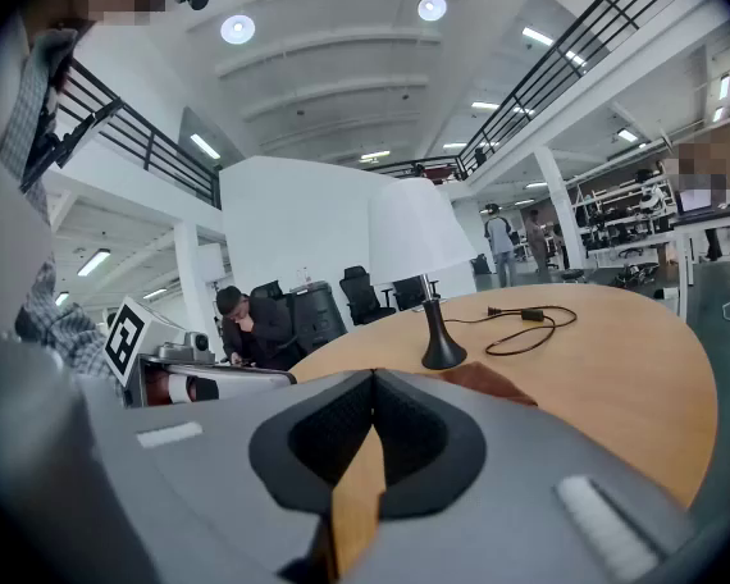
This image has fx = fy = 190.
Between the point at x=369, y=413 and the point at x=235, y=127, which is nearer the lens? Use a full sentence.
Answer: Looking at the point at x=235, y=127 and the point at x=369, y=413, the camera sits closer to the point at x=369, y=413.
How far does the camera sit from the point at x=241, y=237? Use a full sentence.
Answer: Relative to the camera, the point at x=241, y=237 sits at a depth of 2735 mm.
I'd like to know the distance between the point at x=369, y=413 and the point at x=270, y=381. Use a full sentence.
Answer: As the crow flies, the point at x=369, y=413 to the point at x=270, y=381 is 74 mm.
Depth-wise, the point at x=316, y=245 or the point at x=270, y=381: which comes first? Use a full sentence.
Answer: Comparing the point at x=316, y=245 with the point at x=270, y=381, the nearer to the camera is the point at x=270, y=381.
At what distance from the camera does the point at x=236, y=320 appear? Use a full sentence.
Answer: From the viewpoint of this photo, the point at x=236, y=320 is 1192 mm away.
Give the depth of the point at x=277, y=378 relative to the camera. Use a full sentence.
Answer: The distance between the lens and the point at x=277, y=378 is 131 mm.
